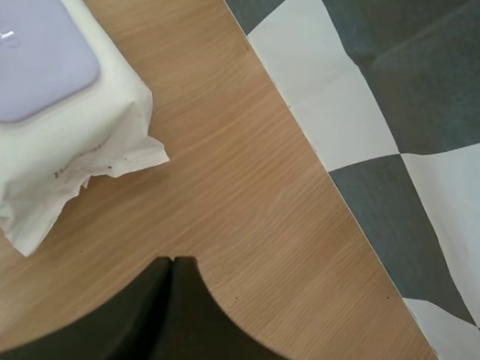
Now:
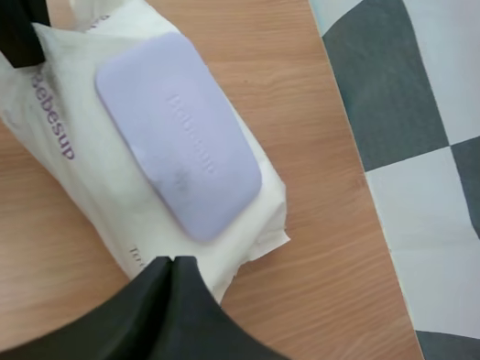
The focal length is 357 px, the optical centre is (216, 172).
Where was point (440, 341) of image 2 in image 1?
[348, 172]
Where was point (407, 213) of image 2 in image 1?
[293, 64]
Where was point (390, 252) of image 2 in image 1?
[290, 108]
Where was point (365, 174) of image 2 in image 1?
[246, 37]
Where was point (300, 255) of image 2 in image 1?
[199, 136]
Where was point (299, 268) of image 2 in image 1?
[202, 149]
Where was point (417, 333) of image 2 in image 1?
[330, 174]
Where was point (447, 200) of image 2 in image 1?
[321, 35]
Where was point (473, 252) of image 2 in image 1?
[353, 79]
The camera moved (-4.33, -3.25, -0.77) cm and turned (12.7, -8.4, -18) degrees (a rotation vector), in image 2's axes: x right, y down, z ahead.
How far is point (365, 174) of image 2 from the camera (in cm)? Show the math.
In image 1: (246, 37)
Lens distortion: small
Corrected for the turn = (246, 37) rotated by (-12.7, 8.4, 18) degrees = (324, 141)
Parallax in x = 324 - 365 = -41 px
Pixels from centre = 324 - 216 = 108 px
Depth = (focal length · move right - pixels from centre · move ahead) / parallax = (357 · (-4.33) - 108 · (-0.77)) / (-41) = (-1545.81 - (-83.16)) / (-41) = -1462.65 / (-41) = 35.7 cm
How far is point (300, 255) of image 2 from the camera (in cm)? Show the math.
In image 1: (199, 136)
Lens distortion: small
Corrected for the turn = (199, 136) rotated by (-12.7, 8.4, 18) degrees = (250, 219)
Parallax in x = 250 - 300 = -50 px
Pixels from centre = 250 - 216 = 34 px
Depth = (focal length · move right - pixels from centre · move ahead) / parallax = (357 · (-4.33) - 34 · (-0.77)) / (-50) = (-1545.81 - (-26.18)) / (-50) = -1519.63 / (-50) = 30.4 cm
